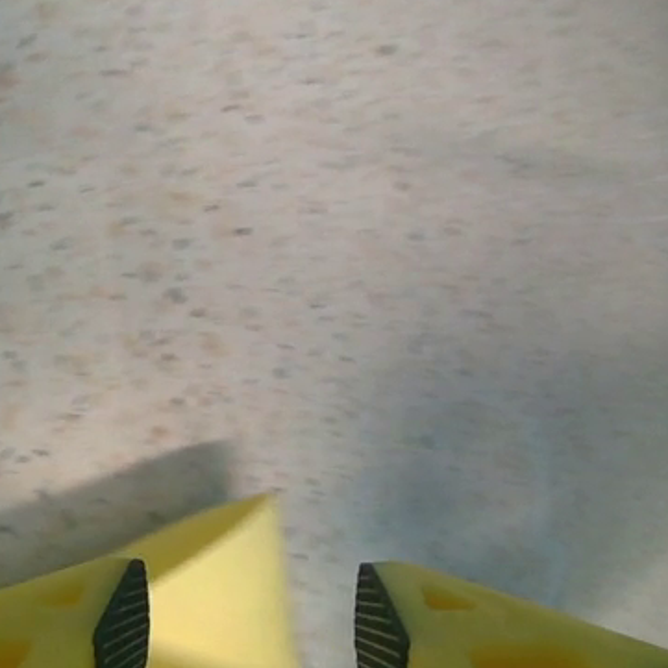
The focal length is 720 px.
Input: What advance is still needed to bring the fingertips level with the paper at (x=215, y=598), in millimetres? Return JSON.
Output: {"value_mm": 47}
